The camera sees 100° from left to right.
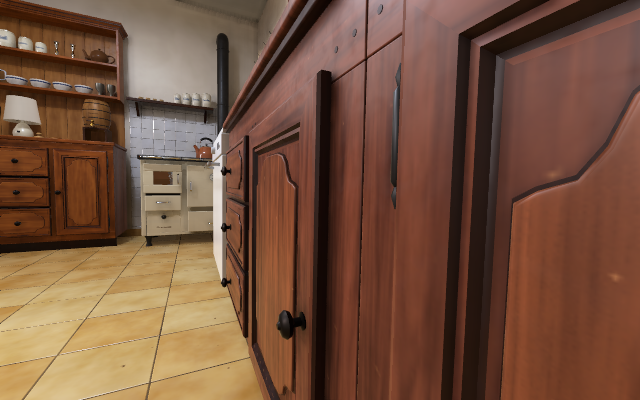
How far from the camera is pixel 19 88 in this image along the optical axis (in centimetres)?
233.0

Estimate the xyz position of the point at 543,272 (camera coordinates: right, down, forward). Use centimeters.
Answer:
(9.8, 3.2, 11.7)

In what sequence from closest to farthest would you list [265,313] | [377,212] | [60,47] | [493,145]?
[493,145], [377,212], [265,313], [60,47]

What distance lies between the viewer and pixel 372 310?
0.856 ft

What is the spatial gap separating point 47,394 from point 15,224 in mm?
2091

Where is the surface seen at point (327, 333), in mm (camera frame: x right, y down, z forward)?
(10, 173, 349)

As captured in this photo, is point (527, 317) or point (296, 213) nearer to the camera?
point (527, 317)

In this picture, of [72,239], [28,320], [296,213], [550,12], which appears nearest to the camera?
[550,12]

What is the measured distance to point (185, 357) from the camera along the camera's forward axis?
91.3cm

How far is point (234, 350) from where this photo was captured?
3.138 ft

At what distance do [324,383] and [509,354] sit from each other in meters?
0.289

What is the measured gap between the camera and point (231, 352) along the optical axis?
945mm

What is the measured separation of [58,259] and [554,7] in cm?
281.5

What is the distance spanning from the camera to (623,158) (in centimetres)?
9.5

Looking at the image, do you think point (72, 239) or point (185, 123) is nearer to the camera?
point (72, 239)

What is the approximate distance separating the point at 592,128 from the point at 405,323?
14.9cm

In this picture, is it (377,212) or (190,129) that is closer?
(377,212)

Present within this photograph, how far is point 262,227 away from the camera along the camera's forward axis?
0.592 meters

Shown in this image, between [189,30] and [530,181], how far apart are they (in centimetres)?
372.9

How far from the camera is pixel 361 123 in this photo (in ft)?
0.903

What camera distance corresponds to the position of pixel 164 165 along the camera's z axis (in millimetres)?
2408

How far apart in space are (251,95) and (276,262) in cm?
44.9

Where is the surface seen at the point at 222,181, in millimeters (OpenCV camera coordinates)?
(-459, -87, 1265)
